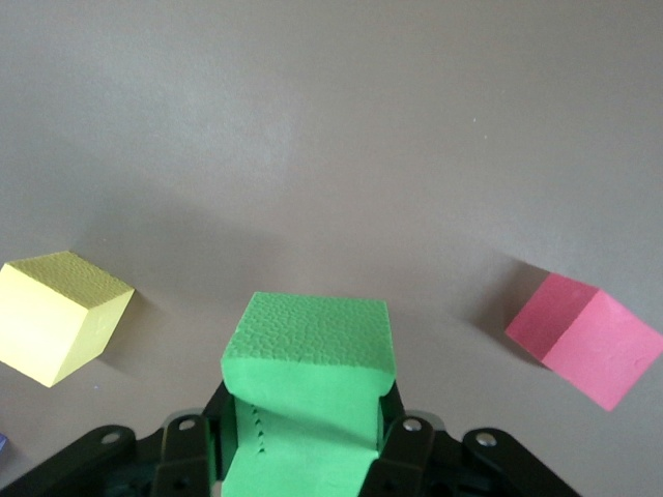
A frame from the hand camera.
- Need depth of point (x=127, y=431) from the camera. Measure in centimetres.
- 11.1 cm, roughly.
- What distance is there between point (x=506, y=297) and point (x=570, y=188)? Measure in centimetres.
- I'd say 9.4 cm.
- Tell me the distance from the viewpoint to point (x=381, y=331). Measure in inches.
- Roughly 5.9 in from the viewpoint.
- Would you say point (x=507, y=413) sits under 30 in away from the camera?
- Yes
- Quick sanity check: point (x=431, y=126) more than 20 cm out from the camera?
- Yes
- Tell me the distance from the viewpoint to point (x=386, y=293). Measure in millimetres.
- 311 mm from the camera.
